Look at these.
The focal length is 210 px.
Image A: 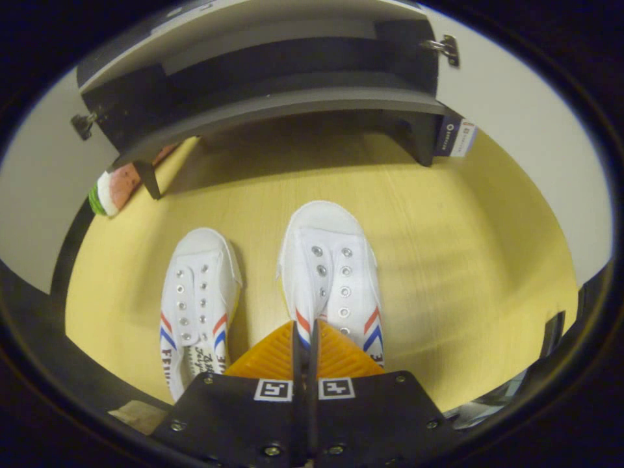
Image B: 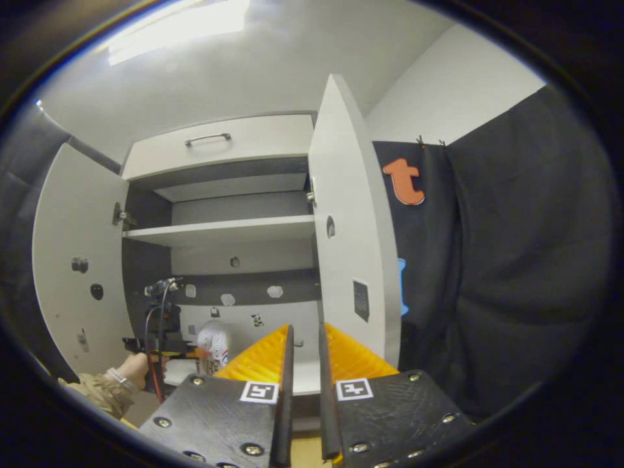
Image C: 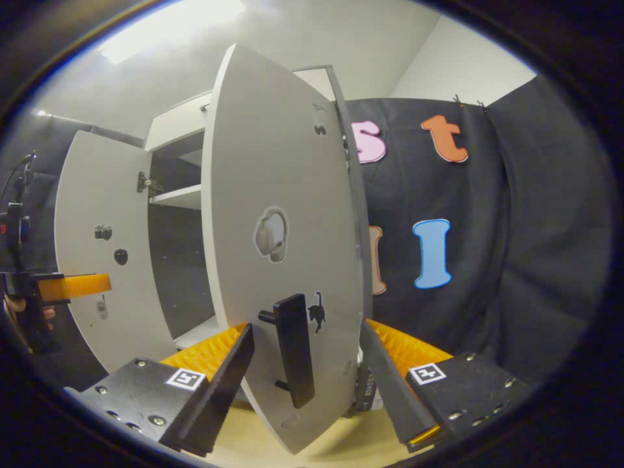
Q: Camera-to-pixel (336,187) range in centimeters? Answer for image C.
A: 30.5
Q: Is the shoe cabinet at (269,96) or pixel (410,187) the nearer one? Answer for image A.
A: shoe cabinet at (269,96)
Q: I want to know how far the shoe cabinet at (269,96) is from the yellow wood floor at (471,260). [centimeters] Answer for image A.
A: 31.5
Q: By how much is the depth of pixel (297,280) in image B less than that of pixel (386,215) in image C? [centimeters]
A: 13.8
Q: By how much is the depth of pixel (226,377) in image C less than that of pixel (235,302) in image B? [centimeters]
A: 53.9
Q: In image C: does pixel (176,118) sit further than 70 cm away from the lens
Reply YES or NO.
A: NO
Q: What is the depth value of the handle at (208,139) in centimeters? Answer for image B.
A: 41.5
